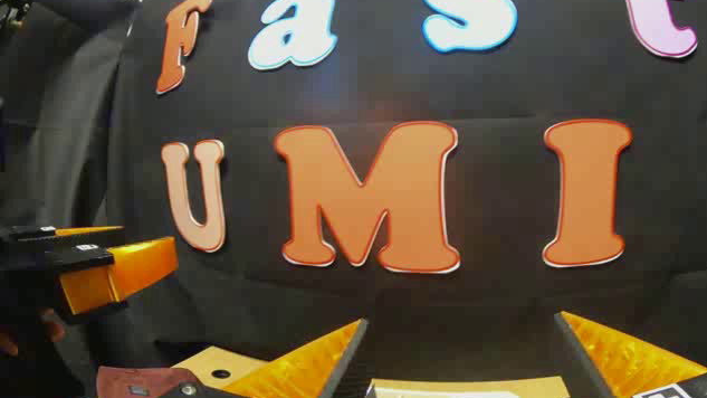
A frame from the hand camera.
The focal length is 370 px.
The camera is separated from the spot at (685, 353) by 46.0 centimeters.
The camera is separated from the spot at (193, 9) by 83.7 centimeters.
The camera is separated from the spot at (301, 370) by 11.1 centimeters.
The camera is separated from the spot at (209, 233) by 79.5 centimeters.
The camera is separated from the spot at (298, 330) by 76.7 centimeters.
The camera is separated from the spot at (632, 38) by 41.7 centimeters.
